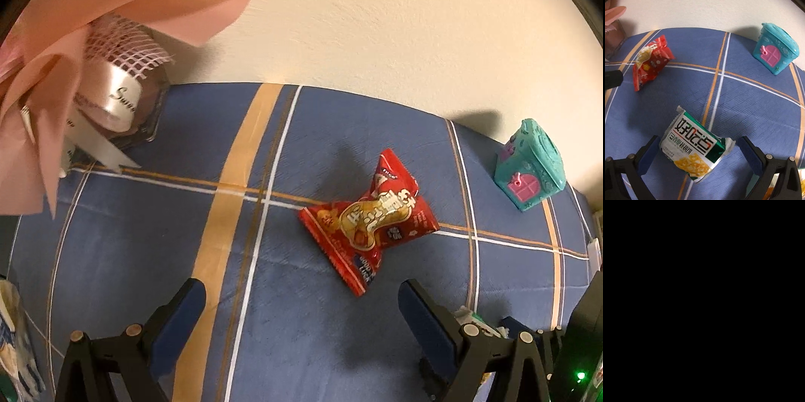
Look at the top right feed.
Q1. Guess how far the spot at column 679, row 161 is from the lens.
A1. 78 mm

Q2. Between the blue plaid tablecloth at column 751, row 108 and the spot at column 662, row 132, what's the distance?
A2. 128 mm

Q3. Estimate how far the spot at column 763, row 59 lies from the spot at column 735, row 120 in the physical scene.
A3. 139 mm

Q4. How far is the spot at column 744, row 166 away from the spot at column 679, row 161?
A4. 86 mm

Q5. The blue plaid tablecloth at column 751, row 108: more than 50 mm from the lens or not? Return a boolean.
A5. true

Q6. What's the distance between the spot at column 738, row 169 and the spot at column 767, row 80?
A6. 156 mm

Q7. Check whether the distance from the camera to the spot at column 763, row 59 exceeds 70 mm. Return a boolean.
A7. true

Q8. Note to self: check how much farther the spot at column 767, row 80 is from the camera than the spot at column 738, row 169.
A8. 52 mm

